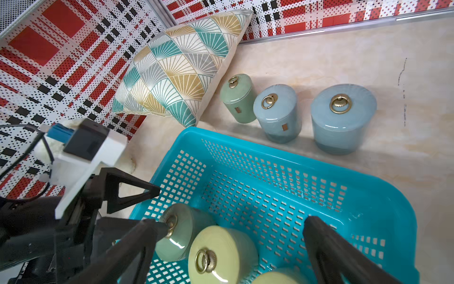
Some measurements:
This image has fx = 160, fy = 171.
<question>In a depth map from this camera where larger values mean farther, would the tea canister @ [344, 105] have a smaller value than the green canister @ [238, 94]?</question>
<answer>Yes</answer>
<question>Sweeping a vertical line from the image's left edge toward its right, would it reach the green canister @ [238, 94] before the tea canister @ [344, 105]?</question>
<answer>Yes</answer>
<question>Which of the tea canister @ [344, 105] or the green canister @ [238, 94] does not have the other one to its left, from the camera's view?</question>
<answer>The green canister</answer>
